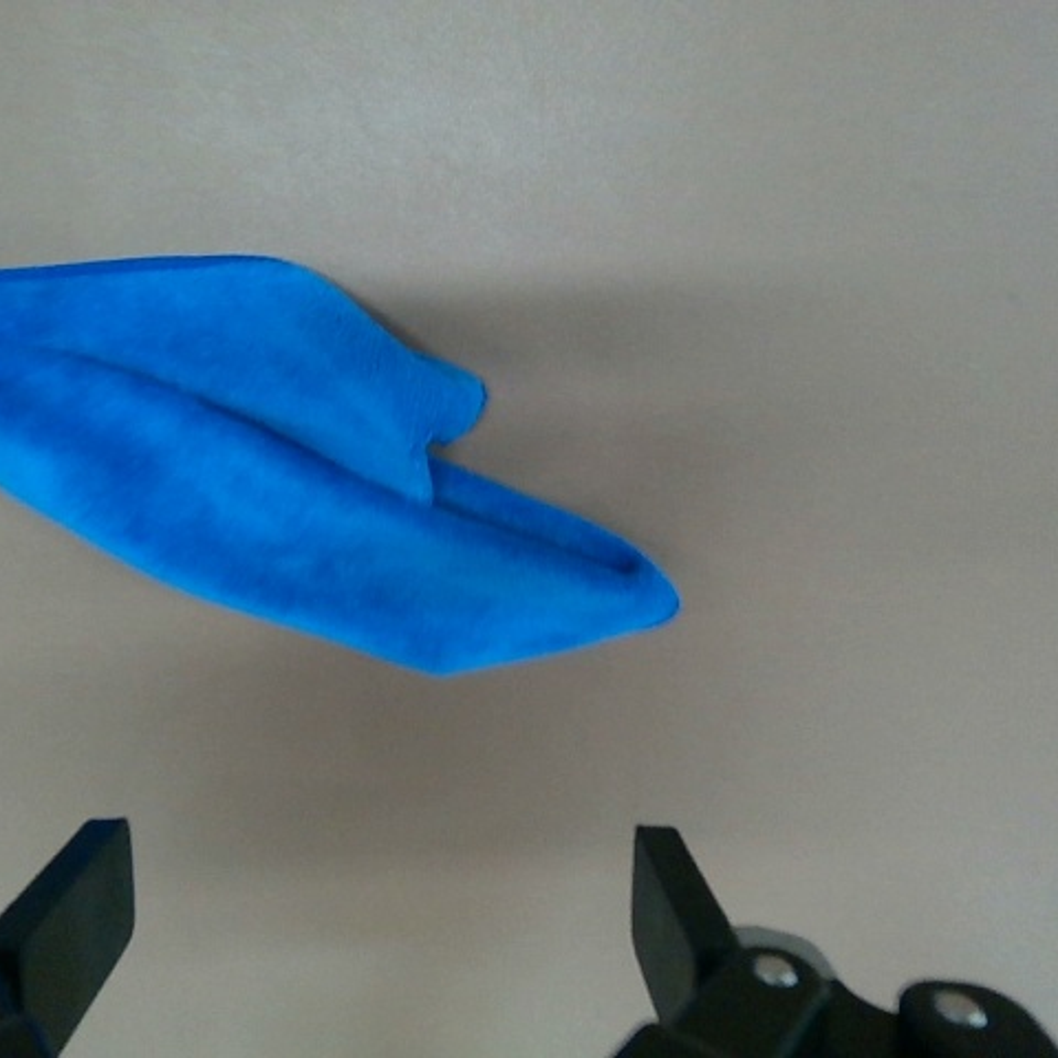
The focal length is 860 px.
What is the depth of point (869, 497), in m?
0.378
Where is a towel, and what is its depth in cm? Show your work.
Pixel: (208, 417)
Edges: (197, 595), (354, 304)
Apparent size = sqrt((354 - 197)^2 + (595 - 304)^2) = 331 px
Physical size ≈ 14.0 cm
Depth = focal length * physical size / apparent size = 860 * 14.0 / 331 = 36.4 cm
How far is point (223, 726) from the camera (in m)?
0.413
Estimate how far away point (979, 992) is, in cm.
9.7
